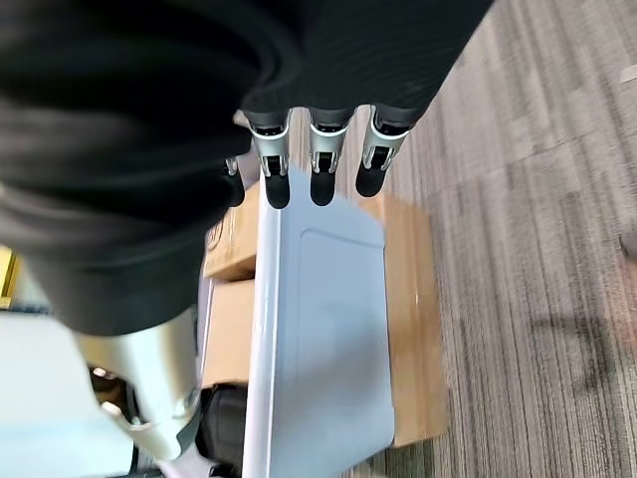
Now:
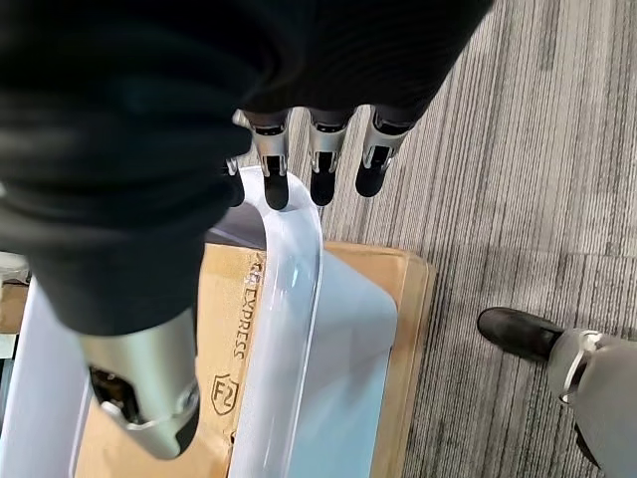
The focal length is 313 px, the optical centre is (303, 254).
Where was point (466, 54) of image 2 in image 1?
hidden
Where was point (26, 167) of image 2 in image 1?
on the gripper
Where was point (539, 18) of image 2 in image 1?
hidden
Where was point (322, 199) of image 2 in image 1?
on the gripper
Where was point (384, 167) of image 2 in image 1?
on the gripper
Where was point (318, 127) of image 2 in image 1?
on the gripper
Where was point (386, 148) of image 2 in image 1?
on the gripper
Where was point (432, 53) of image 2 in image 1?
on the gripper
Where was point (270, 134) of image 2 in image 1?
on the gripper
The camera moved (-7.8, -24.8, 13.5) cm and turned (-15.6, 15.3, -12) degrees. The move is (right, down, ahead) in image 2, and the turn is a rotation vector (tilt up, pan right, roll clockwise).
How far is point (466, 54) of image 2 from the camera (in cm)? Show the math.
Match in image 1: hidden, so can't triangulate
Estimated depth ≈ 59.6 cm
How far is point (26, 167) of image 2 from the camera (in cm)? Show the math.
Match in image 1: it moves with the camera, so can't triangulate
Estimated depth ≈ 4.1 cm
